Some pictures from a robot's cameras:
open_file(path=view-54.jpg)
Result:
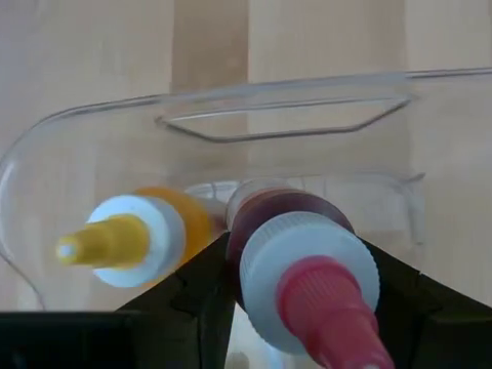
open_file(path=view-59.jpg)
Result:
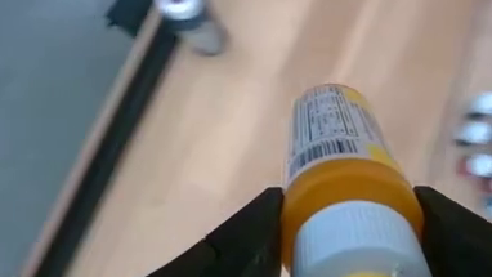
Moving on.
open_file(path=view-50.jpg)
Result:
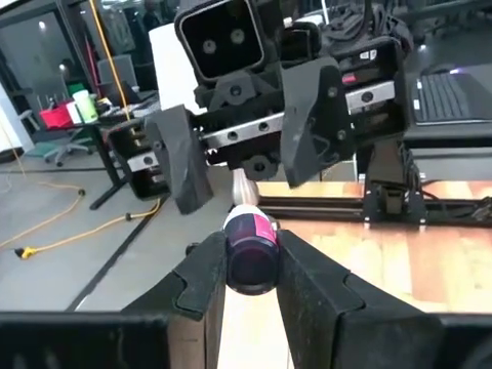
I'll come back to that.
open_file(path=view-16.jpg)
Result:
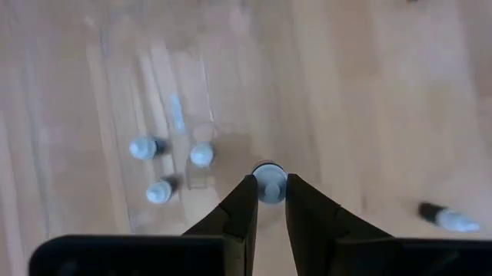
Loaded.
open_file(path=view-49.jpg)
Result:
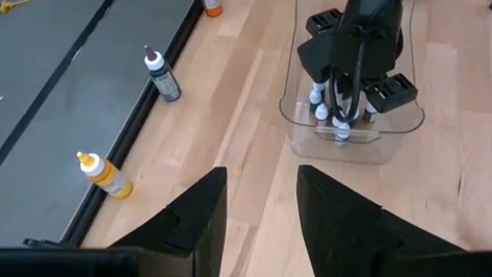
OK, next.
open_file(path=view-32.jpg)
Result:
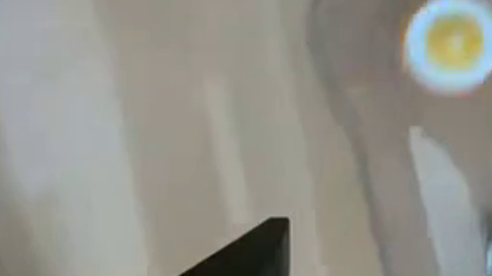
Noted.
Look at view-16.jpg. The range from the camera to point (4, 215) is 22.0 cm.
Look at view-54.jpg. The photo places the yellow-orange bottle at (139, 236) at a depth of 9.1 cm.
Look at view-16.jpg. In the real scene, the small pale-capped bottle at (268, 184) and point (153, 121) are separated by 16.3 cm, point to point.
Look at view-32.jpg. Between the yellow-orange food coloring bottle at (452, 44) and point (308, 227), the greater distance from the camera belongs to point (308, 227).
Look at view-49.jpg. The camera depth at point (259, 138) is 52.8 cm.
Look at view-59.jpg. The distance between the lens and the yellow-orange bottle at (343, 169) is 9.2 cm.
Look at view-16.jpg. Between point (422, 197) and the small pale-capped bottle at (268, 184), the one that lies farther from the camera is point (422, 197).
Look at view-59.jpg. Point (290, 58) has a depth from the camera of 39.0 cm.
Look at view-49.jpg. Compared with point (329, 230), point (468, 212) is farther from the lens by 35.0 cm.
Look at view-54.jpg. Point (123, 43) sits 21.4 cm from the camera.
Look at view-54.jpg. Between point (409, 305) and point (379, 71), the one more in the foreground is point (409, 305).
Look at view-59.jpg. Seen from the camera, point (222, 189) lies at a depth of 38.4 cm.
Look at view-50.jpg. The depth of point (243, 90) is 21.3 cm.
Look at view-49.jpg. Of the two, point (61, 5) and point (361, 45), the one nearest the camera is point (361, 45).
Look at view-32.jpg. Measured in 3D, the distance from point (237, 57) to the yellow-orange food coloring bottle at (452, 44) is 13.9 cm.
